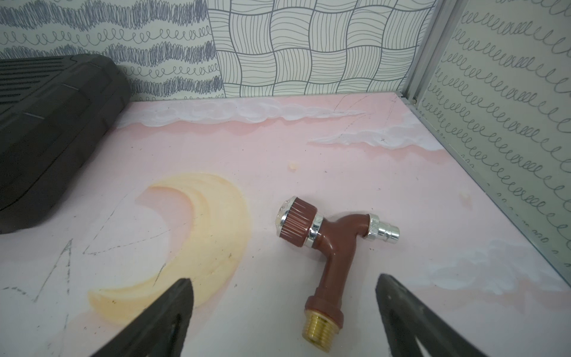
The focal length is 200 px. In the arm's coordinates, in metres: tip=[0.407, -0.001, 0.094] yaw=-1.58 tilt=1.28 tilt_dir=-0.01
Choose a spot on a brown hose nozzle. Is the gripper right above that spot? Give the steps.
Brown hose nozzle: at (304, 228)
Where the gripper would land: (284, 329)
Error right in the image ≈ 0.016 m
Error up in the image ≈ 0.059 m
Image right, in the arm's axes = (cos(yaw), sin(yaw)) = (cos(-1.58), sin(-1.58)) = (-0.009, -1.000)
Image up, in the arm's axes = (-sin(yaw), cos(yaw)) = (1.000, -0.009)
Move = error right · image right + error up · image up = 0.016 · (-0.009, -1.000) + 0.059 · (1.000, -0.009) = (0.059, -0.017) m
New position = tip + move = (0.407, -0.001) + (0.059, -0.017) = (0.466, -0.018) m
Distance to move = √(0.059² + (-0.017)²) = 0.061 m
Lined up (within 0.02 m)? 0.061 ≥ 0.02, so no
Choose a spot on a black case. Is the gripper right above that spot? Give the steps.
Black case: at (64, 97)
Where the gripper would land: (284, 329)
Error right in the image ≈ -0.267 m
Error up in the image ≈ 0.198 m
Image right, in the arm's axes = (cos(yaw), sin(yaw)) = (cos(-1.58), sin(-1.58)) = (-0.009, -1.000)
Image up, in the arm's axes = (-sin(yaw), cos(yaw)) = (1.000, -0.009)
Move = error right · image right + error up · image up = -0.267 · (-0.009, -1.000) + 0.198 · (1.000, -0.009) = (0.200, 0.265) m
New position = tip + move = (0.407, -0.001) + (0.200, 0.265) = (0.607, 0.264) m
Distance to move = √(0.200² + 0.265²) = 0.332 m
Lined up (within 0.02 m)? 0.332 ≥ 0.02, so no
